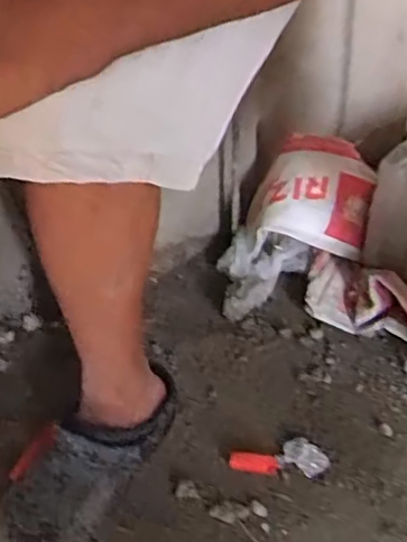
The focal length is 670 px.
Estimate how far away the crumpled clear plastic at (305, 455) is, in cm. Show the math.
Opposite edges: (283, 444), (326, 470)
True size ≈ 5.7 cm
Apparent size = √((326 − 283)² + (470 − 444)²) = 50 px
Distance from the camera = focal length × true size ÷ apparent size = 670 × 5.7 ÷ 50 = 76.4 cm
